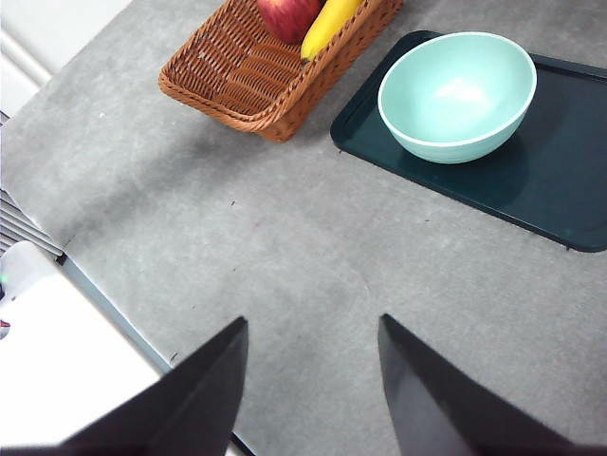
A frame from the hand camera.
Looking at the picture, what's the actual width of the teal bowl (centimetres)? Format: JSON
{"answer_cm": 11.9}
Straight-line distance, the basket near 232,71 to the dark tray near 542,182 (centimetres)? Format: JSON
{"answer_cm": 37.8}
